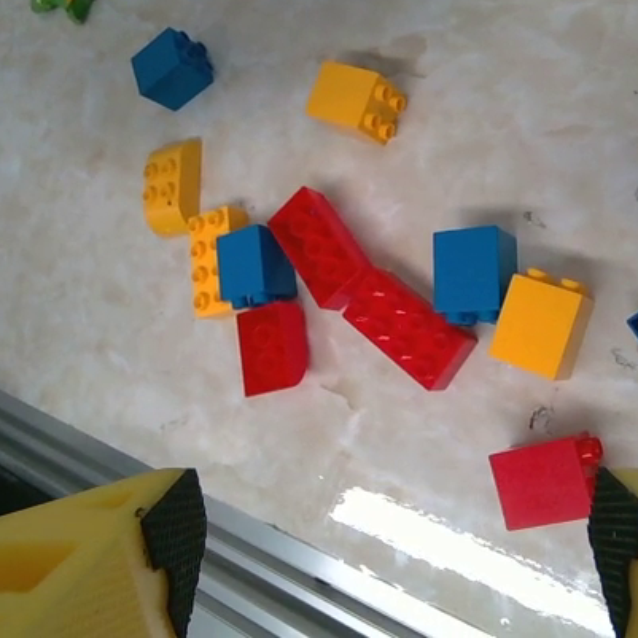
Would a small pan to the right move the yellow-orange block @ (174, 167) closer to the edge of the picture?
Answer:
yes
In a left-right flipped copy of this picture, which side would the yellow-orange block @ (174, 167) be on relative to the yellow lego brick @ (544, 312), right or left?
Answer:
right
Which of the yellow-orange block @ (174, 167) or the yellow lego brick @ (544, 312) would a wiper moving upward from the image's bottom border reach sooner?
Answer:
the yellow lego brick
